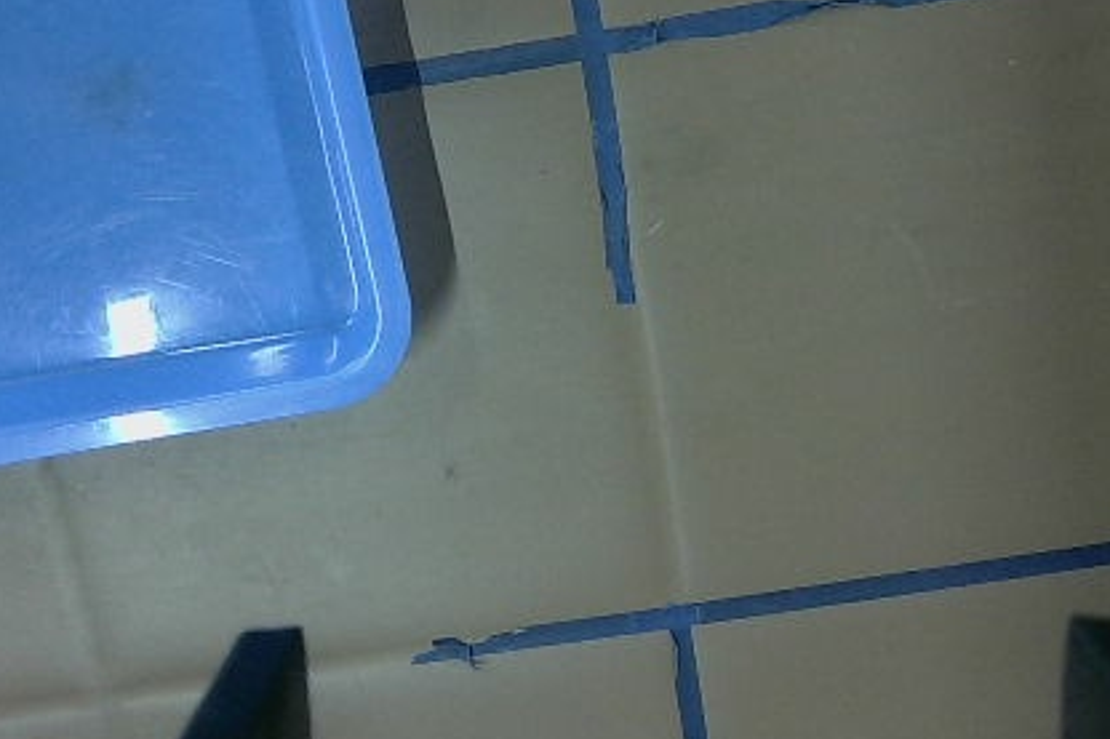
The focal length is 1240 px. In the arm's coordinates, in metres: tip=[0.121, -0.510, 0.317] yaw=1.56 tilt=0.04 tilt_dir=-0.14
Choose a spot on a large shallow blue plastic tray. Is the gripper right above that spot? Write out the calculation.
Large shallow blue plastic tray: at (57, 190)
Where the gripper would land: (624, 225)
Offset right in the picture ≈ -0.216 m
Offset up in the picture ≈ 0.020 m
Picture right, in the arm's axes = (cos(yaw), sin(yaw)) = (cos(1.56), sin(1.56)) = (0.011, 1.000)
Picture up, in the arm's axes = (-sin(yaw), cos(yaw)) = (-1.000, 0.011)
Move = offset right × picture right + offset up × picture up = -0.216 × (0.011, 1.000) + 0.020 × (-1.000, 0.011) = (-0.022, -0.216) m
New position = tip + move = (0.121, -0.510) + (-0.022, -0.216) = (0.099, -0.726) m
Length of the move = √((-0.022)² + (-0.216)²) = 0.217 m
Lined up (within 0.02 m)? 0.217 ≥ 0.02, so no
